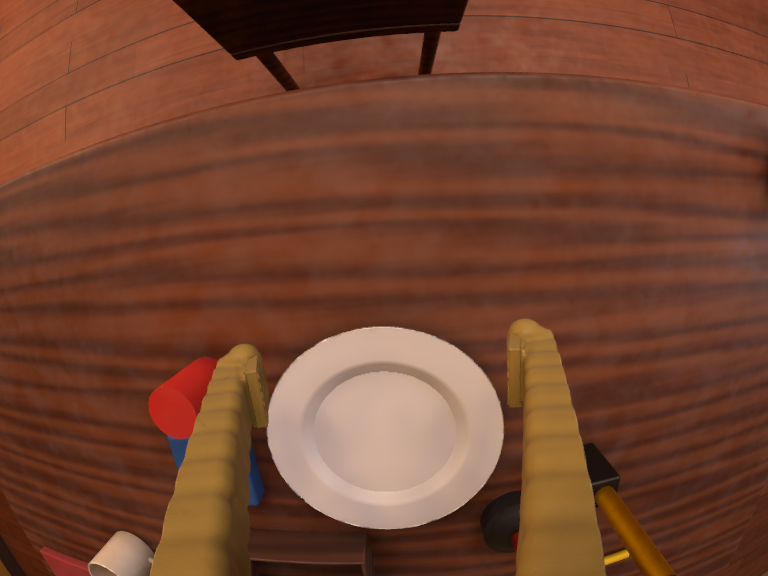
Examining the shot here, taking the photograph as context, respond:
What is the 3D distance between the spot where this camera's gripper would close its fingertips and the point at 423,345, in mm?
163

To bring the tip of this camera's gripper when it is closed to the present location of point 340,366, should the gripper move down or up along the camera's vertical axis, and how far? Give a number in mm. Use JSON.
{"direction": "down", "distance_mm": 34}

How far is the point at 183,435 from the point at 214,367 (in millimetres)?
87

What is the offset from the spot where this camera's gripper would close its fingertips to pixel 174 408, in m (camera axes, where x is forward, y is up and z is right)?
(0.101, -0.069, -0.199)

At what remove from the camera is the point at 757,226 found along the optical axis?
0.37 m

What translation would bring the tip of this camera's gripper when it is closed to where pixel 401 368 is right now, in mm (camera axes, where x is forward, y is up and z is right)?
(170, -36, 17)

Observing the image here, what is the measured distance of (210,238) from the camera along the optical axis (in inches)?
15.49

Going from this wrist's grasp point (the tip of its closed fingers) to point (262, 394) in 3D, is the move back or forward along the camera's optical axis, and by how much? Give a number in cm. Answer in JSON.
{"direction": "back", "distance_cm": 3.7}

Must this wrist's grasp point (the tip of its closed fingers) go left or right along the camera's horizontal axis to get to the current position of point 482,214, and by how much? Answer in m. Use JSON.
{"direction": "right", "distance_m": 0.097}

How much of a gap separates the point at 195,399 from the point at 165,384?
0.03 metres

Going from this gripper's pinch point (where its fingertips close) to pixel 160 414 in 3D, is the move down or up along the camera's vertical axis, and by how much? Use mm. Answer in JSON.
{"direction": "down", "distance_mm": 77}

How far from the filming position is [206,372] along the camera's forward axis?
38.2 cm

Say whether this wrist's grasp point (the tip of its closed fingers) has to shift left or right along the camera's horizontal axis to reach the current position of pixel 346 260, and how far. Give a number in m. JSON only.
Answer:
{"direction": "left", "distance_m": 0.038}

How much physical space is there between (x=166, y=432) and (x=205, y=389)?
2.40 inches

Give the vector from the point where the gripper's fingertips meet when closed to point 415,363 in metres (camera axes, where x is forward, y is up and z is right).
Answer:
(0.163, -0.030, 0.031)

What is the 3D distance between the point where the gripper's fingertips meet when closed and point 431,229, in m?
0.19

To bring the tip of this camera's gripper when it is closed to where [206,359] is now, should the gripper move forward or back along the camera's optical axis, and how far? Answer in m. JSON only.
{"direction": "forward", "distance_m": 0.179}

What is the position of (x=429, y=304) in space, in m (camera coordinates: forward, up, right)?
(0.398, -0.017, 0.046)

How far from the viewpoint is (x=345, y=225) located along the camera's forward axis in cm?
38.8

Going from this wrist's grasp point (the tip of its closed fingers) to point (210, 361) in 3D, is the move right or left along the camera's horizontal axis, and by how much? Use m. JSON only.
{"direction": "left", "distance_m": 0.192}
